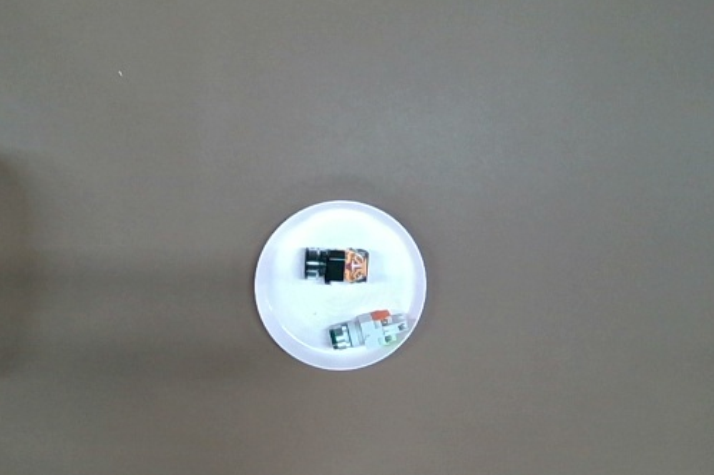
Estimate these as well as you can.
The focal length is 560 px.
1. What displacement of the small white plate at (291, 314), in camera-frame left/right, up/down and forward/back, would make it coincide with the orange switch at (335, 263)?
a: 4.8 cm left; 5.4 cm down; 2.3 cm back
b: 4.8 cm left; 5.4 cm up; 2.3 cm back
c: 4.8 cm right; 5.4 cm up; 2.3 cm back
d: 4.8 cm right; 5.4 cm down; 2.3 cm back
c
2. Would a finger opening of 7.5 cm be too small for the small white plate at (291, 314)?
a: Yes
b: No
a
